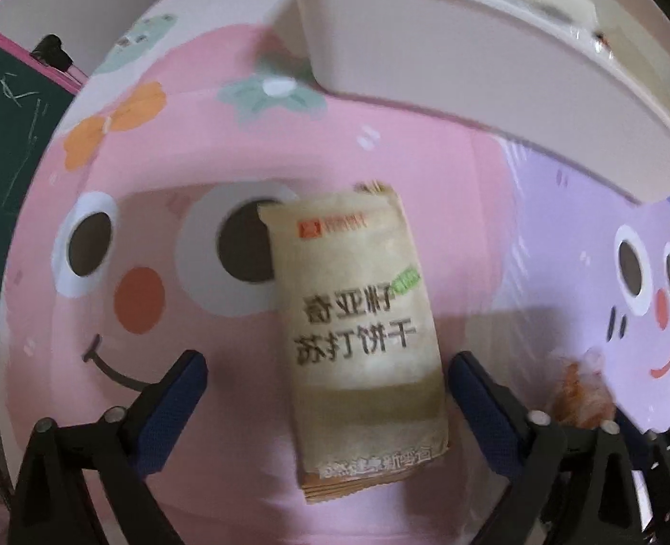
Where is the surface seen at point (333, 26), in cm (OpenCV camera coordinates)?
(0.1, -10.8, 9.6)

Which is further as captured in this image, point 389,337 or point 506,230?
point 506,230

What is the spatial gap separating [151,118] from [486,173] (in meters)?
0.215

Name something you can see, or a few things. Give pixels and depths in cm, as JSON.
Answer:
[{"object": "cloth", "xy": [172, 148], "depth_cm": 14.6}, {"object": "tan cracker packet", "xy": [359, 329], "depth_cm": 11.0}, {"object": "white bin", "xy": [469, 75], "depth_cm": 10.7}]

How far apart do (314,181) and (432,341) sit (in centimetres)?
9.1

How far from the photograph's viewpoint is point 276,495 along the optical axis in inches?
4.08

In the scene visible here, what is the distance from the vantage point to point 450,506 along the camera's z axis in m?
0.101

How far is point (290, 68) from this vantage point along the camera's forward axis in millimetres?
161

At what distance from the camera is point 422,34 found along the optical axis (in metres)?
0.091

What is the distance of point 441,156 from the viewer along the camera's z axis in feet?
0.471

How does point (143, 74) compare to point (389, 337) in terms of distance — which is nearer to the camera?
point (389, 337)

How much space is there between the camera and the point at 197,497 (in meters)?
0.101

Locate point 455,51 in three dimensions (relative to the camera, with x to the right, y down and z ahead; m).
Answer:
(0.055, -0.098, 0.095)

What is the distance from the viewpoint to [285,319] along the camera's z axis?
4.51 inches

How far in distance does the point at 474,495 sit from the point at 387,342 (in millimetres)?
98

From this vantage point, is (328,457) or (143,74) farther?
(143,74)

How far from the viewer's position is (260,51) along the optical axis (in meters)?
0.168

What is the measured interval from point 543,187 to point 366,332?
14.1 centimetres
